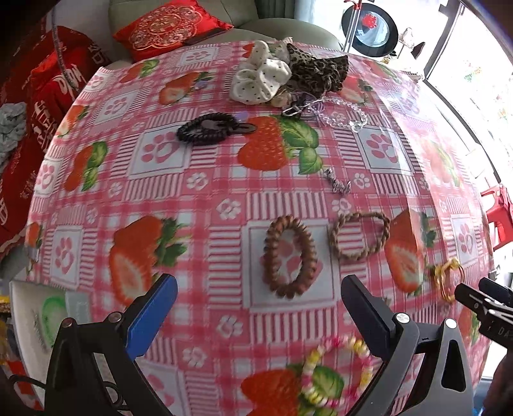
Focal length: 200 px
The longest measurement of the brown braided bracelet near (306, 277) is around 6.0 centimeters.
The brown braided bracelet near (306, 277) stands 2.1 centimeters high.
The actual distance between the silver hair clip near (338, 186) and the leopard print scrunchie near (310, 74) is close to 15.6 centimeters.
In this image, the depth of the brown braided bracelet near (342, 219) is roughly 15.4 centimeters.
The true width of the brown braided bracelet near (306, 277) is 3.8 centimeters.
